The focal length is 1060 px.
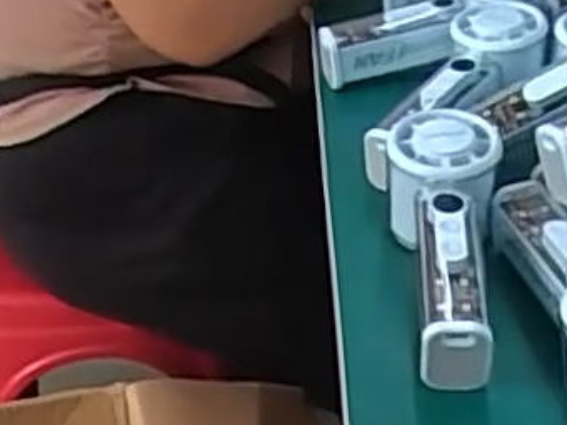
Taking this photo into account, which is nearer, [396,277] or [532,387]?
[532,387]

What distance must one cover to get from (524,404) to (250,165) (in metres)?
0.44

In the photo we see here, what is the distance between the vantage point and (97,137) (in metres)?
0.91

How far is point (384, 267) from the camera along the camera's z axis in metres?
0.58

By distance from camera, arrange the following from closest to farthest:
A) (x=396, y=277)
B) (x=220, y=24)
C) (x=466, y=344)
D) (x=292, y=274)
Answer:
(x=466, y=344) < (x=396, y=277) < (x=220, y=24) < (x=292, y=274)

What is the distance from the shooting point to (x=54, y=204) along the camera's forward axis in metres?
0.91

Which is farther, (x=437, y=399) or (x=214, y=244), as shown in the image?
(x=214, y=244)

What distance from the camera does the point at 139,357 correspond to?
3.213 ft

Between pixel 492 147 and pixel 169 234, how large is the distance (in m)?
0.40

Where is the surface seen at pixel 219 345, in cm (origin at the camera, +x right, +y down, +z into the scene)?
(-5.7, 11.8, 93.5)

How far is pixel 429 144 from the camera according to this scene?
1.778ft

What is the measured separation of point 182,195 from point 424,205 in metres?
0.38

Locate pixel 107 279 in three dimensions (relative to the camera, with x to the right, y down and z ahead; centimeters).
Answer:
(-15.1, 5.7, 90.2)

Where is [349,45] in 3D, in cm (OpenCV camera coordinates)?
(4.3, -11.0, 70.0)

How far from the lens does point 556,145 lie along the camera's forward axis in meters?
0.51

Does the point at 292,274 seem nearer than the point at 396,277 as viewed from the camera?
No

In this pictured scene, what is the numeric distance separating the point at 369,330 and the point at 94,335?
47.9 centimetres

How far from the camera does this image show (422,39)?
692mm

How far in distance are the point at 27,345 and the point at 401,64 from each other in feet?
1.59

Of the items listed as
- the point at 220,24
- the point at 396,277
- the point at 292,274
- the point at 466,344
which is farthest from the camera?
the point at 292,274

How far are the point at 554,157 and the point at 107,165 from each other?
479mm

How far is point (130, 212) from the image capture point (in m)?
0.89

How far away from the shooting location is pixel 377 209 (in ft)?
2.00
